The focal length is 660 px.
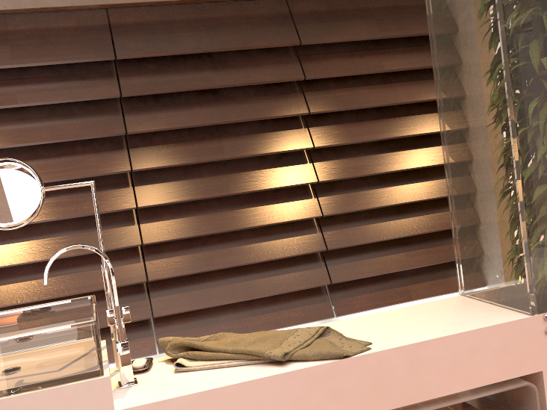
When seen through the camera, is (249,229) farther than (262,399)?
Yes

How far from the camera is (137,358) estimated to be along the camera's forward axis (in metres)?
3.40

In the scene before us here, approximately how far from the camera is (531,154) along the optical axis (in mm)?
1717

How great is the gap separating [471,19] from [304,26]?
1.95 meters

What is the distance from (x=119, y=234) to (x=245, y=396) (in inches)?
79.1

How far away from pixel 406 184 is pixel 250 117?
1.01 m

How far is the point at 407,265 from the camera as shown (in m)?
3.80

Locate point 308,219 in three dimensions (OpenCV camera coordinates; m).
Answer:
(0.19, 0.08, 3.64)

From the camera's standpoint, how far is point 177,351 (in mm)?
1753

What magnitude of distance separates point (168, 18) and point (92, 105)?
615 mm

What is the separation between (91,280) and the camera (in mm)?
3346

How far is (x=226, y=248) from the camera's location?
355 cm

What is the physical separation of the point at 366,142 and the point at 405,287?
87cm

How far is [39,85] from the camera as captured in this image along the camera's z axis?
10.8 feet

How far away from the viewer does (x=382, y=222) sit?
3793 millimetres

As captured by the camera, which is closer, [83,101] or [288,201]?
[83,101]

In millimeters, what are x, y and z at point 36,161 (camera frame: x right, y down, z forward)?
(-1167, -214, 3288)

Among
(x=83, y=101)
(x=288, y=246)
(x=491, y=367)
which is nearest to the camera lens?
(x=491, y=367)

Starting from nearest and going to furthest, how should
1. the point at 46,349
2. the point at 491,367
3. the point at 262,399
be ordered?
1. the point at 46,349
2. the point at 262,399
3. the point at 491,367

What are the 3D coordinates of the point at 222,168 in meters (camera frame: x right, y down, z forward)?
(-0.27, -0.20, 3.56)

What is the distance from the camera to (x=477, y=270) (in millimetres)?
1949

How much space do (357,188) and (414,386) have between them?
2189mm

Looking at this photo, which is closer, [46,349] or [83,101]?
[46,349]
